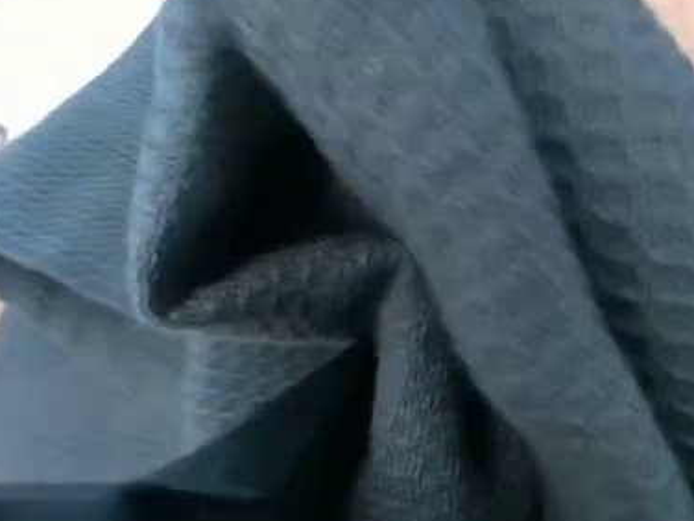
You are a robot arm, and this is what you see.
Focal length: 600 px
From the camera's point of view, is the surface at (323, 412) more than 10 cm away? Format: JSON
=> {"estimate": false}
